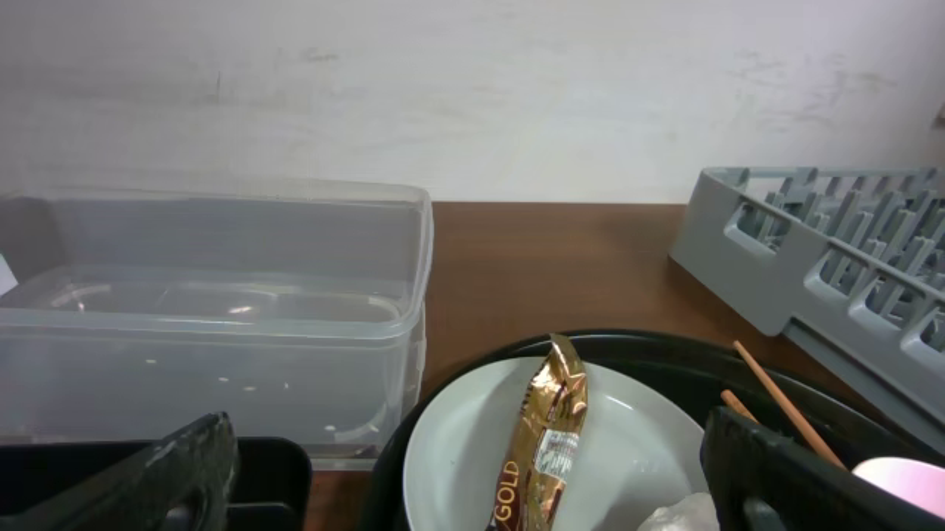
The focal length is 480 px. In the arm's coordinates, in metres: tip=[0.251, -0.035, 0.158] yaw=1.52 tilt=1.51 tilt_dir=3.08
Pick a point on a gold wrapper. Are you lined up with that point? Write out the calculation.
Gold wrapper: at (550, 428)
Where the gripper would land if lowered straight down: below the image
Gap right in the image ≈ 0.058 m
Gap up in the image ≈ 0.130 m
Image right, in the arm's axes = (cos(yaw), sin(yaw)) = (cos(1.52), sin(1.52)) = (0.051, 0.999)
Image up, in the arm's axes = (-sin(yaw), cos(yaw)) = (-0.999, 0.051)
Move = gap right × image right + gap up × image up = 0.058 × (0.051, 0.999) + 0.130 × (-0.999, 0.051) = (-0.127, 0.065) m
New position = tip + move = (0.251, -0.035) + (-0.127, 0.065) = (0.124, 0.030) m
Distance to move = √((-0.127)² + 0.065²) = 0.143 m
Lined up (within 0.02 m)? 0.143 ≥ 0.02, so no
